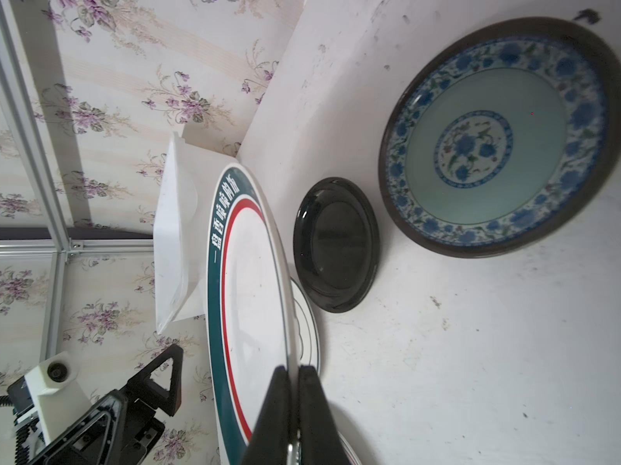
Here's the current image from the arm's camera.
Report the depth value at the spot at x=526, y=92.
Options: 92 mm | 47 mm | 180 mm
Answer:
180 mm
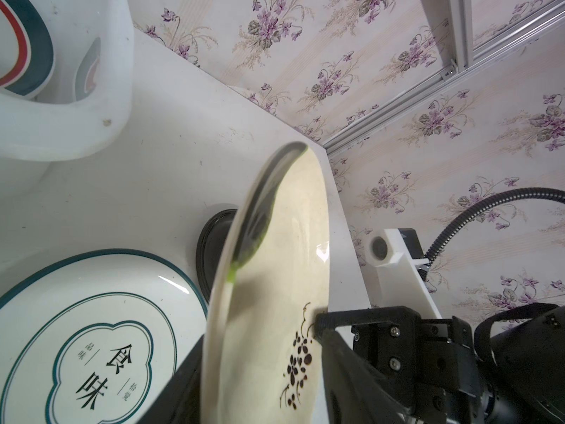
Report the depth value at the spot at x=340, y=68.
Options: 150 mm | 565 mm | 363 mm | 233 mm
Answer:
565 mm
